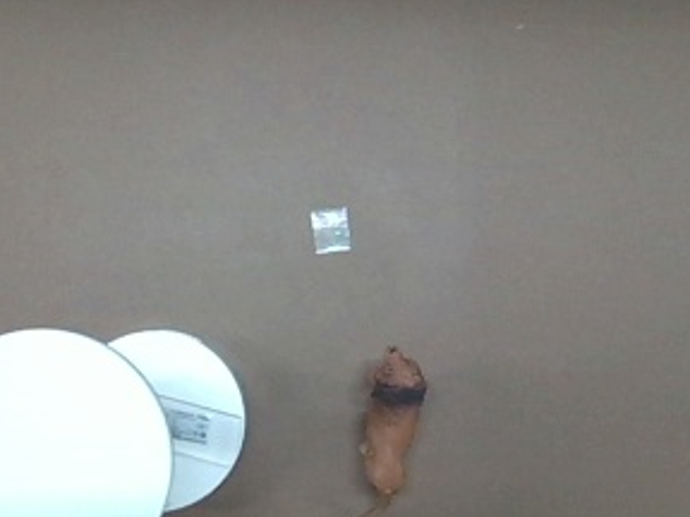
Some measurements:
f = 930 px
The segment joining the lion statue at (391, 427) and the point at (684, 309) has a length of 0.225m.
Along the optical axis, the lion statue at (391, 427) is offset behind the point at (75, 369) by 0.186m.
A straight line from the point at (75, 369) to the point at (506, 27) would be 0.406m long.
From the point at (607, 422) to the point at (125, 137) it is 0.384m.
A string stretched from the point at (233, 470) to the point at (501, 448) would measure 0.183m.
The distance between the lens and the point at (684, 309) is 0.660m.
